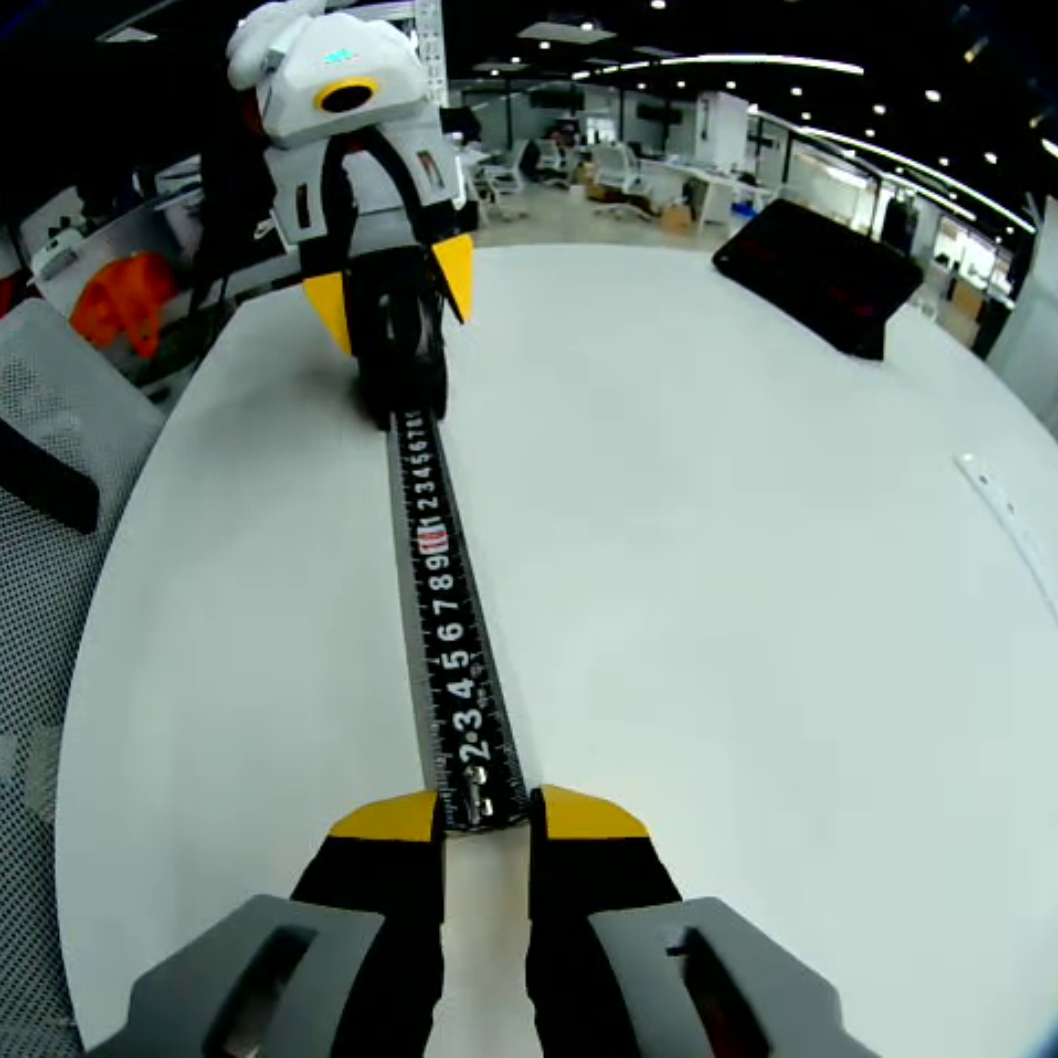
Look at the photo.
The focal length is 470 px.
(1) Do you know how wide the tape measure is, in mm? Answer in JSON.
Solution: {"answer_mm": 26}
